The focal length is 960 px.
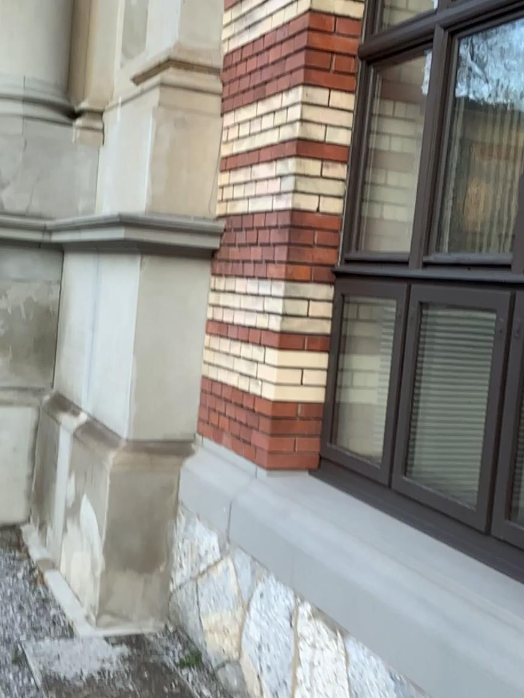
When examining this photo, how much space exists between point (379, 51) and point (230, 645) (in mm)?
2392

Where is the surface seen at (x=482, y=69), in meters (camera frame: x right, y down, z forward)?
(0.99, -1.25, 4.33)

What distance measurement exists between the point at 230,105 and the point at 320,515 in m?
2.01

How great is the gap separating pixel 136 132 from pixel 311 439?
1874mm

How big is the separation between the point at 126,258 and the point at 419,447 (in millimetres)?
1723

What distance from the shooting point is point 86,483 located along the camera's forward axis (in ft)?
15.4

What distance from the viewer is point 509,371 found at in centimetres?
284

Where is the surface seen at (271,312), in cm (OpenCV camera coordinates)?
(4, -15, 400)

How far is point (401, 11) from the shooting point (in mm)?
3850

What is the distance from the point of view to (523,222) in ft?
9.51

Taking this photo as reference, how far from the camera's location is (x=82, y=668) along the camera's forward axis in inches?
154

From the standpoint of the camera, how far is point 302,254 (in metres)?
3.85

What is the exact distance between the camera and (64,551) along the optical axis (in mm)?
4824

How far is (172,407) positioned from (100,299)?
2.16 ft

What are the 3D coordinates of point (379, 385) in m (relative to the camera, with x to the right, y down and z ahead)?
(0.49, 0.15, 4.05)

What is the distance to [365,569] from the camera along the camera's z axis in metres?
2.91

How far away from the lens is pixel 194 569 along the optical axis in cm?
419

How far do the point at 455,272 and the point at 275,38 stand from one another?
1523 mm
